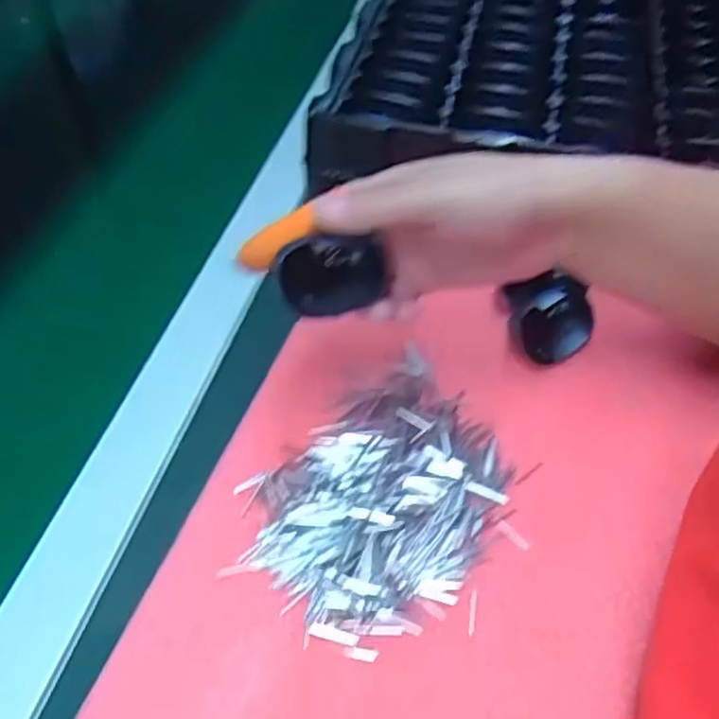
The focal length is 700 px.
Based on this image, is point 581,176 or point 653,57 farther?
point 653,57

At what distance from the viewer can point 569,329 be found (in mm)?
421

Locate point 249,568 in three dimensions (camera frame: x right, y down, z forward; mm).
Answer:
(-52, 99, 333)

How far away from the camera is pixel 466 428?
15.20 inches

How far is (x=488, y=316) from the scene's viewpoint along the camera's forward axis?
1.464 ft

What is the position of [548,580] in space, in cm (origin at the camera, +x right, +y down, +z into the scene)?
(8.9, 10.4, 33.0)

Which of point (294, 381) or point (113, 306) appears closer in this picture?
point (294, 381)

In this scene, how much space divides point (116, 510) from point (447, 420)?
0.598ft

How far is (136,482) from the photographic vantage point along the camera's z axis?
1.256 ft

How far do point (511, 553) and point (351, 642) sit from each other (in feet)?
0.286

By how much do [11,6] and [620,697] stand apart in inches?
36.97

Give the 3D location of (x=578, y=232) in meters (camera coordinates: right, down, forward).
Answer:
(0.105, -0.061, 0.336)

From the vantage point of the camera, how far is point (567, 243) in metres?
0.340

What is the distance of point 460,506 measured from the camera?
35.2 centimetres

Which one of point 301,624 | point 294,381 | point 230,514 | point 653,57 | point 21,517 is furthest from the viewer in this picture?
point 21,517

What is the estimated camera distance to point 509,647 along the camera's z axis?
1.018 feet

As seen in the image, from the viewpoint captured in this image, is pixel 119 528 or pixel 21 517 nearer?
pixel 119 528

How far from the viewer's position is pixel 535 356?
417 millimetres

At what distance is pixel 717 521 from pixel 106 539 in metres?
0.280

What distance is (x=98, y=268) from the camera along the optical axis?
1.100 m

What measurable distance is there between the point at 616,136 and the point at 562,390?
0.595 feet

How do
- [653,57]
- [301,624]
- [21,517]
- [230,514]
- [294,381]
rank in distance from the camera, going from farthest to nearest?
1. [21,517]
2. [653,57]
3. [294,381]
4. [230,514]
5. [301,624]

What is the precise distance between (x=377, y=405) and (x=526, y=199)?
138mm
